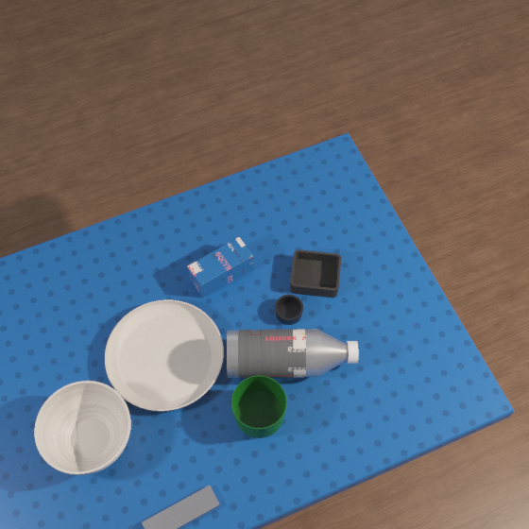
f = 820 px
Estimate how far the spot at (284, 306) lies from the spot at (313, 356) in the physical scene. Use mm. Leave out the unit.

119

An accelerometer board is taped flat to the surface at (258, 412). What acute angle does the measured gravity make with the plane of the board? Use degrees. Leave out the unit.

90

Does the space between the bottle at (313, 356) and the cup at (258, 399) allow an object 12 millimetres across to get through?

no

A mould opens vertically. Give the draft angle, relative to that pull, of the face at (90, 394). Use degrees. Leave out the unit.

30

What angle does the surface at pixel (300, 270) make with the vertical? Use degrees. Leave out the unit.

90

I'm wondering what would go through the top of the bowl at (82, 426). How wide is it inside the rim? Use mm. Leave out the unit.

114

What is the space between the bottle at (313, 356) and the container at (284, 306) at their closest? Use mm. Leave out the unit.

23

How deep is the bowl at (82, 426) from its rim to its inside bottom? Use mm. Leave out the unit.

50

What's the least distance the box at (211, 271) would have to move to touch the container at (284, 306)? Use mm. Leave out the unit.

67

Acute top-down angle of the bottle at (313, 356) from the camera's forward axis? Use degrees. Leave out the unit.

90

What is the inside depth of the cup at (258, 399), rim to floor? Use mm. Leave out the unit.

47

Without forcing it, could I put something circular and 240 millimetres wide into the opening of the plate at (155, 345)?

no

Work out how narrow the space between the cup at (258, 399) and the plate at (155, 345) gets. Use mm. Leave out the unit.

38

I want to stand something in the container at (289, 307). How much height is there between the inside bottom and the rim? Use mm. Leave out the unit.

18

